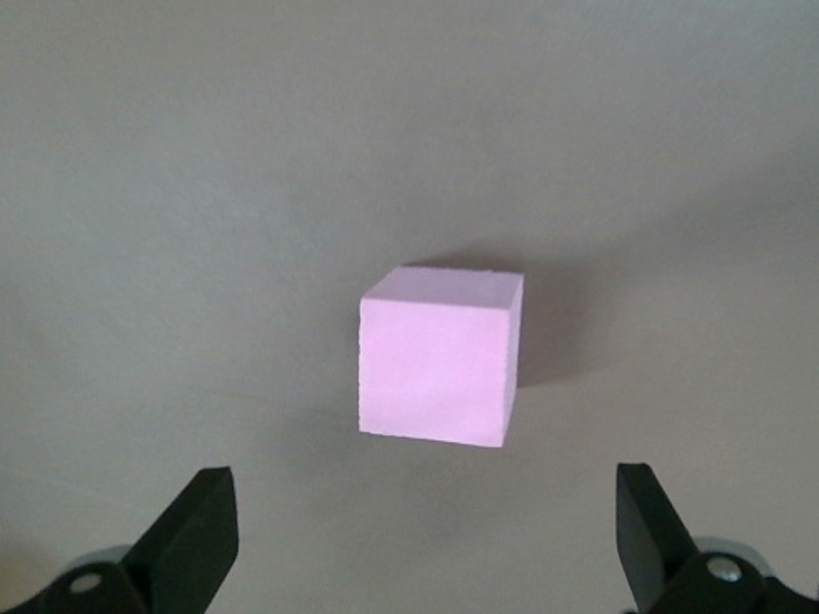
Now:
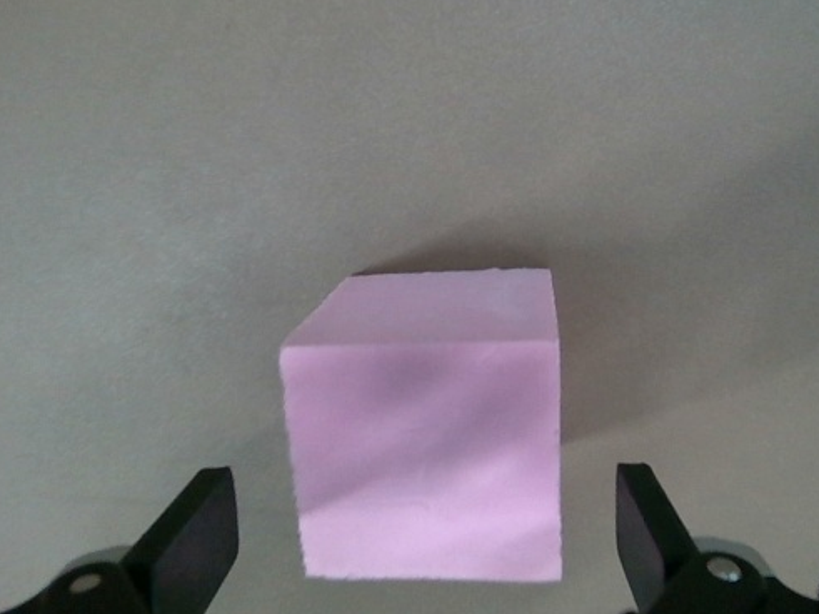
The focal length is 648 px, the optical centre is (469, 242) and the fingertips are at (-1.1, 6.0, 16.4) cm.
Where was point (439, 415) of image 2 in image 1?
[442, 344]
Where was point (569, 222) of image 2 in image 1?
[538, 246]
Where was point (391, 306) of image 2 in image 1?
[423, 284]
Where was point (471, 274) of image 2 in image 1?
[474, 272]
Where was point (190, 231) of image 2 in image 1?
[304, 228]
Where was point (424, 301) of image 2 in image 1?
[443, 284]
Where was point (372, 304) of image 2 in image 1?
[413, 282]
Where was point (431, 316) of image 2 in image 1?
[445, 292]
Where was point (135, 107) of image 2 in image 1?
[278, 150]
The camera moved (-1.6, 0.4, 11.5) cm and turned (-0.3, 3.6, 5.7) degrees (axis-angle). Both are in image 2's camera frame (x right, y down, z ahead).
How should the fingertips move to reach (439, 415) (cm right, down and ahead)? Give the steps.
Match in image 1: (442, 344)
Lens distortion: small
With the camera's turn undone = (442, 344) rotated by (0.3, -3.6, -5.7) degrees = (411, 345)
Shift in y = 345 - 415 = -70 px
Pixels from centre = 345 - 242 = 103 px
Depth = (focal length * move down - pixels from centre * move ahead) / shift = (648 * 0.4 - 103 * 11.5) / (-70) = (259.2 - 1184.5) / (-70) = -925.3 / (-70) = 13.2 cm
Right of the camera = (x - centre x) * depth / focal length = (439 - 469) * 13.2 / 648 = -0.6 cm
Down from the camera = (y - centre y) * depth / focal length = (415 - 242) * 13.2 / 648 = 3.5 cm
From the fingertips = (right, down, depth) - fingertips = (-0.6, 3.5, 13.2) - (-1.1, 6.0, 16.4) = (0.5, -2.5, -3.2) cm
Between the fingers? no
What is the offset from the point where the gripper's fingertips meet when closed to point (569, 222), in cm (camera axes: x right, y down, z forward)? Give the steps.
Match in image 1: (538, 246)
Lens distortion: small
With the camera's turn undone = (538, 246) rotated by (0.3, -3.6, -5.7) degrees = (497, 238)
Shift in x = 497 - 569 = -72 px
Pixels from centre = 497 - 469 = 28 px
Depth = (focal length * move right - pixels from centre * move ahead) / shift = (648 * (-1.6) - 28 * 11.5) / (-72) = (-1036.8 - 322) / (-72) = -1358.8 / (-72) = 18.9 cm
Right of the camera = (x - centre x) * depth / focal length = (569 - 469) * 18.9 / 648 = 2.9 cm
Down from the camera = (y - centre y) * depth / focal length = (222 - 242) * 18.9 / 648 = -0.6 cm
From the fingertips = (right, down, depth) - fingertips = (2.9, -0.6, 18.9) - (-1.1, 6.0, 16.4) = (4.0, -6.6, 2.5) cm
Between the fingers? no
